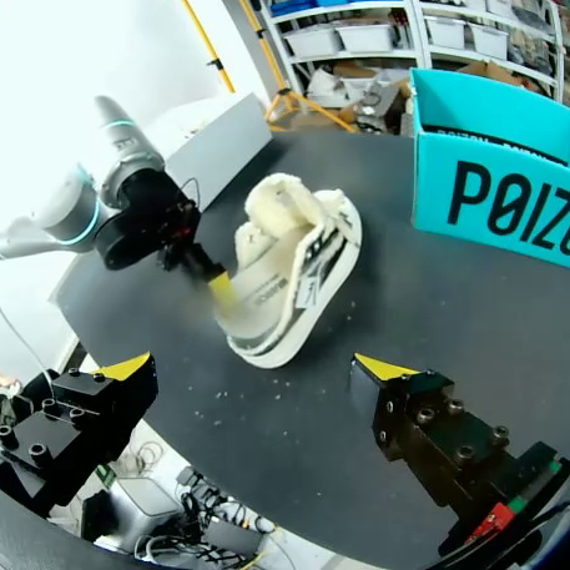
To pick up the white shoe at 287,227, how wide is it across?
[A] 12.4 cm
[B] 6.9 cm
[A]
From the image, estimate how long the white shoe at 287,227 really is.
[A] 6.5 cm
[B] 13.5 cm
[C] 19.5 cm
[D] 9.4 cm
[C]
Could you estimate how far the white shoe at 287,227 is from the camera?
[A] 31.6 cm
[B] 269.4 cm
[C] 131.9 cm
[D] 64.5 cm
[A]
